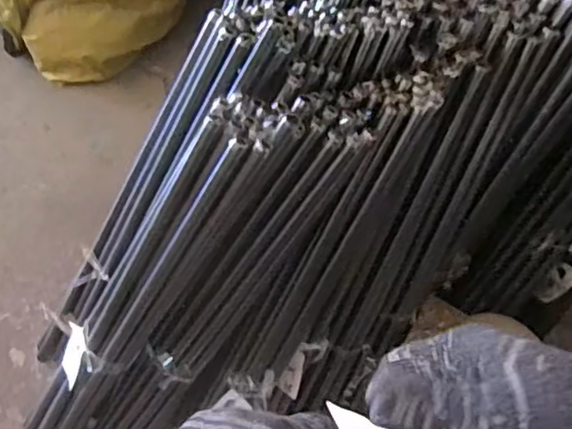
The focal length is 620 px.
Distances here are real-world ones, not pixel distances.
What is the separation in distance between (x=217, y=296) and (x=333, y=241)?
18.7 cm

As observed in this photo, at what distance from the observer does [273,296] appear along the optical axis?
2.959ft

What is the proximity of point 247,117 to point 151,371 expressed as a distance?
0.523 m

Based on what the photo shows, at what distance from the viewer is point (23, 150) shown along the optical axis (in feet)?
4.849

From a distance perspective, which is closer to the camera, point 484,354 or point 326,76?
point 484,354

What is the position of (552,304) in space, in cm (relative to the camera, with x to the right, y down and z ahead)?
(49.7, 17.1, 126.6)

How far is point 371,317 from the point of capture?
107.6 centimetres

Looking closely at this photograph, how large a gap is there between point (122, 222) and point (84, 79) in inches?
30.04

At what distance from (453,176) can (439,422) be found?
28.76 inches

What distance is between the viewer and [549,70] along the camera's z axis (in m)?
0.908

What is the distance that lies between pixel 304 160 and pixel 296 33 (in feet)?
0.493

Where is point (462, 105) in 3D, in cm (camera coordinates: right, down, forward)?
(23.0, -14.6, 86.5)

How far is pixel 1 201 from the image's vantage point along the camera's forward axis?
4.681 ft

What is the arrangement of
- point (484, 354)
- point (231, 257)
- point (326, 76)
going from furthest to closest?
point (231, 257), point (326, 76), point (484, 354)

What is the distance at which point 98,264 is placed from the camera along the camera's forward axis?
102.0 centimetres

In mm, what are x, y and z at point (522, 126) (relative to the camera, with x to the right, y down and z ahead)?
(341, -130, 967)

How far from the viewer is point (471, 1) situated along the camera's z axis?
2.845ft

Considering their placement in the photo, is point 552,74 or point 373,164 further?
point 552,74

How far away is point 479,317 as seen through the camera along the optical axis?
3.884 ft

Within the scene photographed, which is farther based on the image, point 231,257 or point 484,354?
point 231,257

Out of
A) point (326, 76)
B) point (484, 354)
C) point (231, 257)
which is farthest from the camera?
point (231, 257)

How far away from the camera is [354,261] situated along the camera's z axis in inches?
38.91

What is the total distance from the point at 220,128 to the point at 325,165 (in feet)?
0.473
